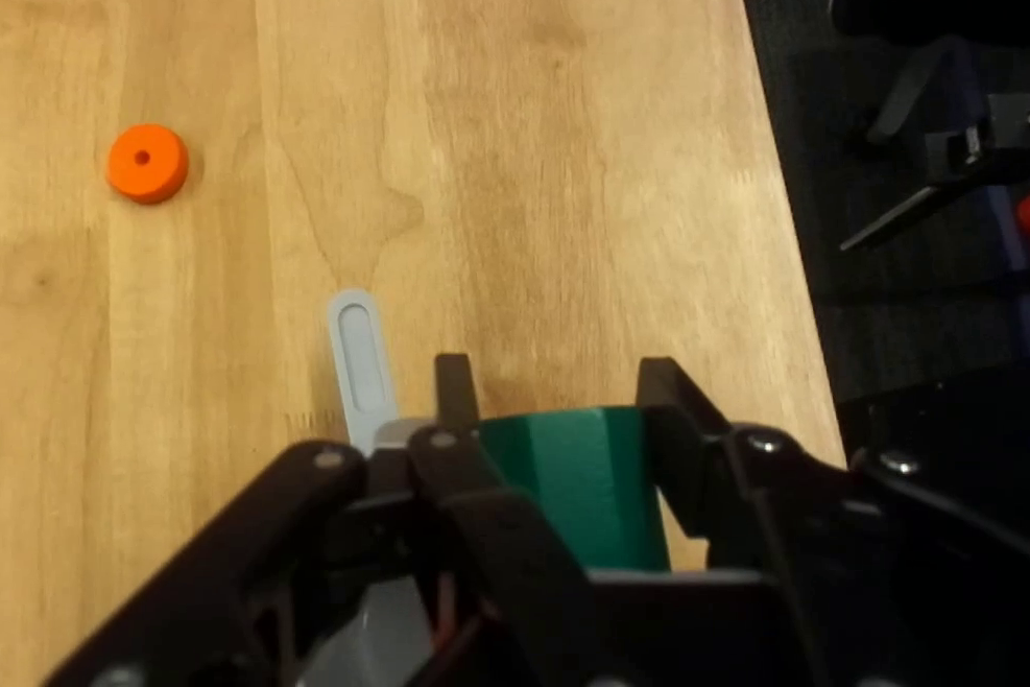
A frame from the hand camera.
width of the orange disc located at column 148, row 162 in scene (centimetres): 3.9
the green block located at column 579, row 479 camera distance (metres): 0.150
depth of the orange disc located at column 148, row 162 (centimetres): 35.7
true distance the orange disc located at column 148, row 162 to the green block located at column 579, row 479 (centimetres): 27.9
